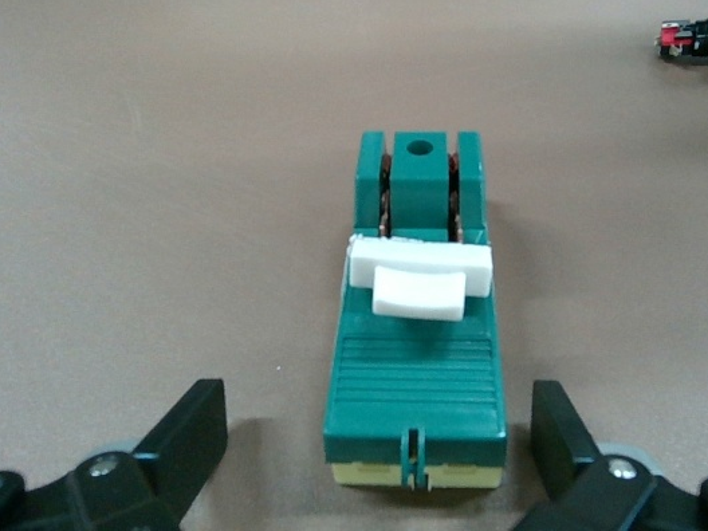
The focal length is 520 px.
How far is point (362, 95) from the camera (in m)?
0.297
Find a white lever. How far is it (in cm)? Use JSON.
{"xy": [419, 276], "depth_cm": 13.8}
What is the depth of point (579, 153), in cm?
25.1
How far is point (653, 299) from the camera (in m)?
0.184
